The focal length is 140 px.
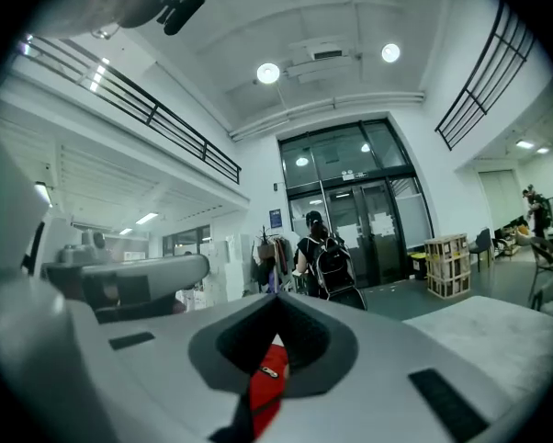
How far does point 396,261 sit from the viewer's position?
2.513 metres

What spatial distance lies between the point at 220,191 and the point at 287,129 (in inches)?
107.67

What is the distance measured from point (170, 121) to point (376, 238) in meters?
4.825

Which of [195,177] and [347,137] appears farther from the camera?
[347,137]

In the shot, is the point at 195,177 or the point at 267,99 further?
the point at 267,99

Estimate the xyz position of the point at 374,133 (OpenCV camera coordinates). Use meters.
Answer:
(2.838, -2.579, 3.178)

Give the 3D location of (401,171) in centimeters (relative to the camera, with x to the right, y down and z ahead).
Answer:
(317.9, -129.8, 271.6)

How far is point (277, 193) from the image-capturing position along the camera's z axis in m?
3.428

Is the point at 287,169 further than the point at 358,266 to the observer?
Yes

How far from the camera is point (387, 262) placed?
8.486ft

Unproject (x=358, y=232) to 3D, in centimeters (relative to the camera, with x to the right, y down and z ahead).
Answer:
(189.5, 25.7, 292.3)

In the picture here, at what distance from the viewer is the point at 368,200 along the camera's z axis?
2966 millimetres

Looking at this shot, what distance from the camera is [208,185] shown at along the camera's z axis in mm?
2377

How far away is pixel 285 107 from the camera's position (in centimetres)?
338.9

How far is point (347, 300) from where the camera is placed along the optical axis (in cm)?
95.2

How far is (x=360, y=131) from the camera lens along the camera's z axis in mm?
3320

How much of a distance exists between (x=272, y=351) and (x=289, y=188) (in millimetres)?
3504

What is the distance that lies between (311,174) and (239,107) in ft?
10.302

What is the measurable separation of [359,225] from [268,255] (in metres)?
2.179

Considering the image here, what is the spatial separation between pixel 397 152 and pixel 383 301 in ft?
12.387

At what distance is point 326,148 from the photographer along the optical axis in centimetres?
357.0
